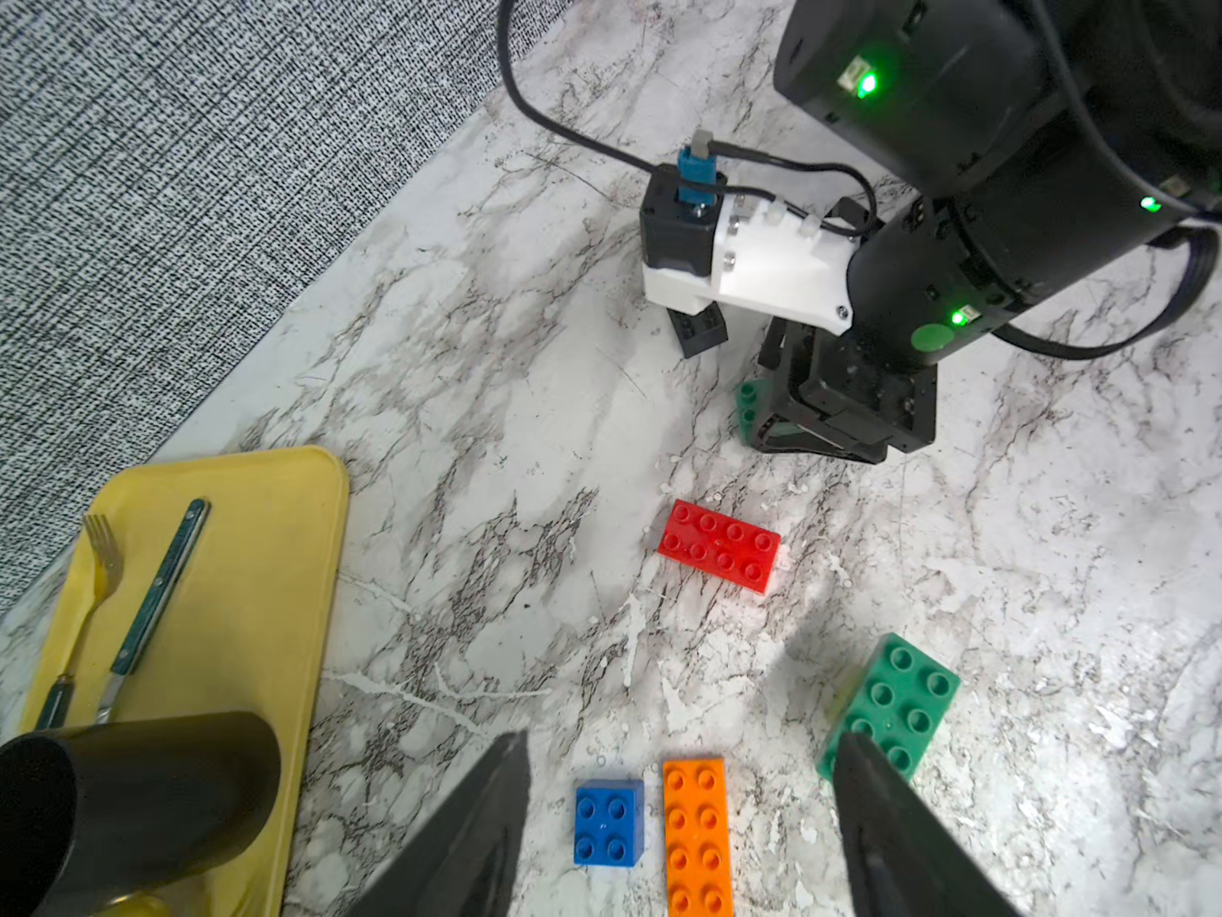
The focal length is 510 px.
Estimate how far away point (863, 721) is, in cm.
20.8
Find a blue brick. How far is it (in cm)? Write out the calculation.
Pixel: (609, 821)
Endpoints: (574, 823), (643, 824)
Size in pixels = √((643 − 574)² + (824 − 823)²) = 69 px
True size ≈ 3.4 cm
Depth = focal length × true size / size in pixels = 510 × 3.4 / 69 = 25.1 cm
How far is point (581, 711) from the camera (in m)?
0.282
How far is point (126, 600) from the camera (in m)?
0.345
